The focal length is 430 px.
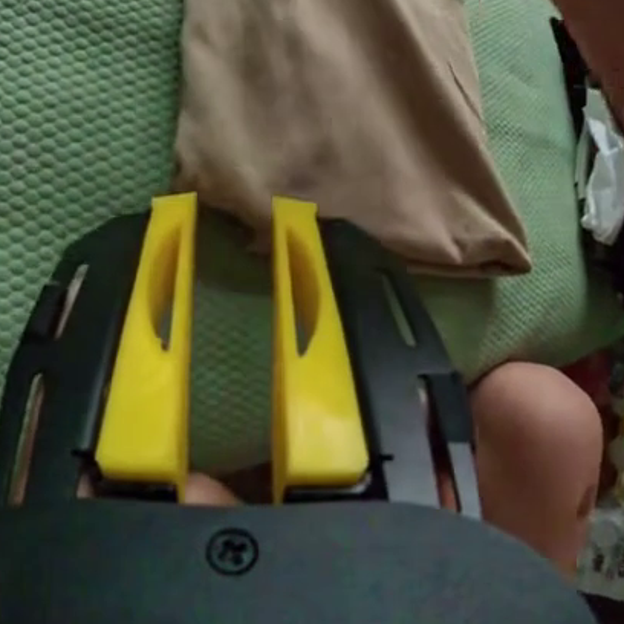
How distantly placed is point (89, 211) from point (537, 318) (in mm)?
467

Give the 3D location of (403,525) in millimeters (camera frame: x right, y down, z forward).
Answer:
(14, 31, 59)

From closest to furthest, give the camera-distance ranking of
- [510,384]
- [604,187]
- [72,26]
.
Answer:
[72,26], [510,384], [604,187]

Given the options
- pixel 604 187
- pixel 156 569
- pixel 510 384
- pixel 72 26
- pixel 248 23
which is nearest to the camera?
pixel 156 569

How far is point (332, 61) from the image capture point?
0.880 feet

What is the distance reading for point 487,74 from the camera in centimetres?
44.2

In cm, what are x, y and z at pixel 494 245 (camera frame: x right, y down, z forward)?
(15.4, -5.0, 34.3)

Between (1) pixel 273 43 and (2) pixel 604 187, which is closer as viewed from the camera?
(1) pixel 273 43

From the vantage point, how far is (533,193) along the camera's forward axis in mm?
477

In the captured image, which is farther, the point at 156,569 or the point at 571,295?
the point at 571,295

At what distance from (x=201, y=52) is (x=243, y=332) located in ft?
0.57

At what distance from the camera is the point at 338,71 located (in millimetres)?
272

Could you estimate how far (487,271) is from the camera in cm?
35.7

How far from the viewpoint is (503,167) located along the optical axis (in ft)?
1.45

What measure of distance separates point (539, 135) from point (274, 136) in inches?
17.21

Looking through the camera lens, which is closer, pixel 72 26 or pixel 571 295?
pixel 72 26

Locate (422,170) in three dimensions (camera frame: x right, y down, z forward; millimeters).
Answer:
(90, -108, 321)

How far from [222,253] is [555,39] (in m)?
0.74

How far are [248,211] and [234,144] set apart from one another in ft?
0.13

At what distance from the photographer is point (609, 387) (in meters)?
1.21

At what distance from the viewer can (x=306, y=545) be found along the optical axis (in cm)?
5.5

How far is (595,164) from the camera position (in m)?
0.51

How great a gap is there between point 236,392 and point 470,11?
0.52 metres
